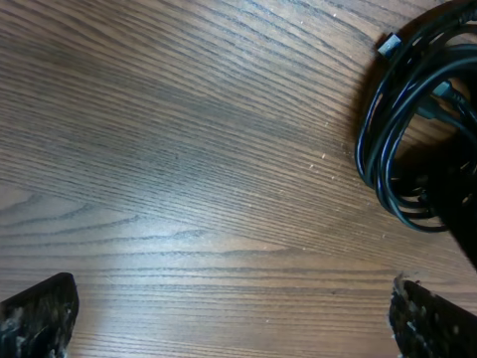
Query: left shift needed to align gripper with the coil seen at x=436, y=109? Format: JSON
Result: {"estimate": false}
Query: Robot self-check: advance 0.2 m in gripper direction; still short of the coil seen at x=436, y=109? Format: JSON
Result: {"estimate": false}
